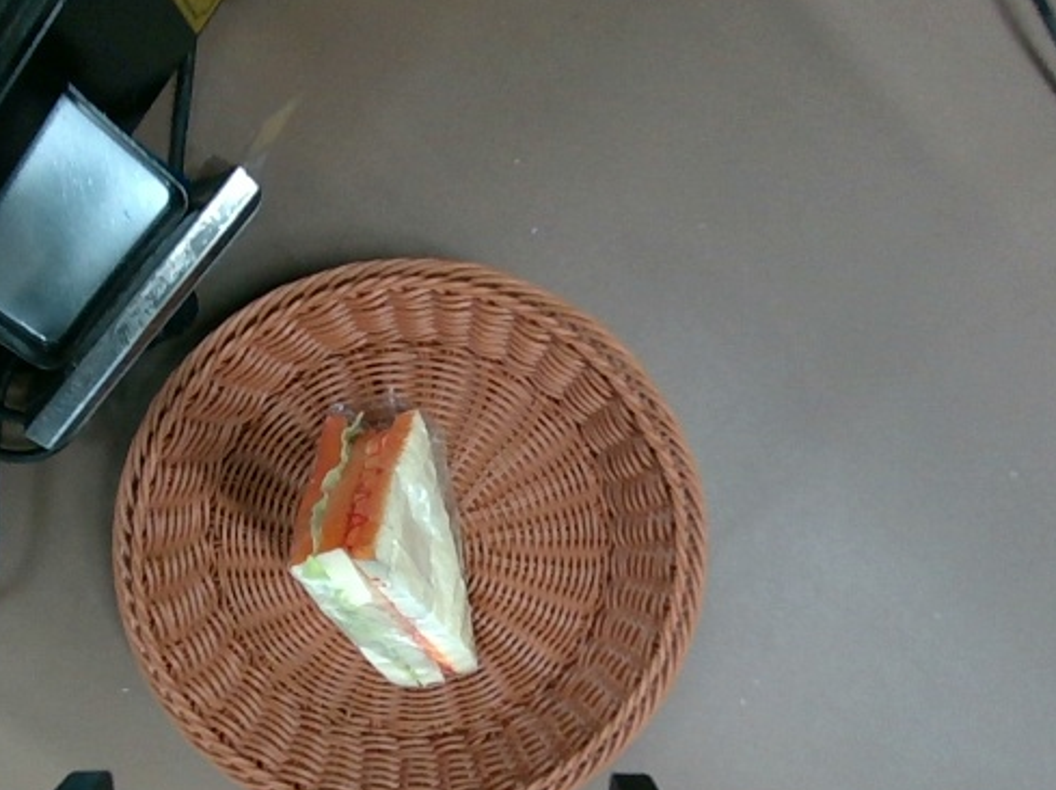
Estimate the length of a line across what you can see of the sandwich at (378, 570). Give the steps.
Physical size: about 14.9 cm
Edge pixels: (343, 403), (403, 684)
Size in the image = sqrt((403 - 343)^2 + (684 - 403)^2) = 287 px
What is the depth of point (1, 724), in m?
0.484
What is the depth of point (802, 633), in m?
0.480
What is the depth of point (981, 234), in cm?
44.1
